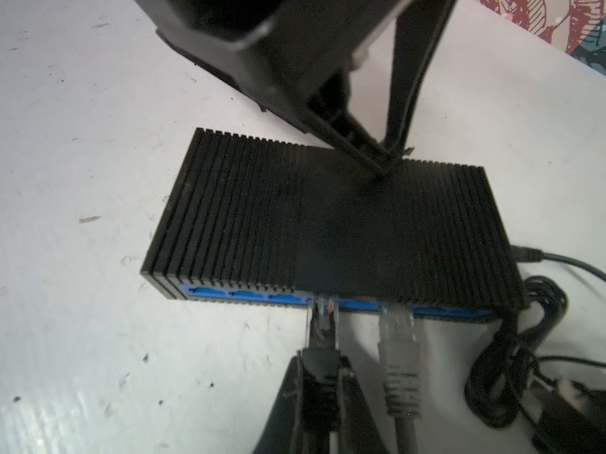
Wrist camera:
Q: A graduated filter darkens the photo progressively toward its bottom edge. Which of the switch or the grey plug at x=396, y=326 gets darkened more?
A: the grey plug
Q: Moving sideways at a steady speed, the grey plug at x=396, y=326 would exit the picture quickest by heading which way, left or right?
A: right
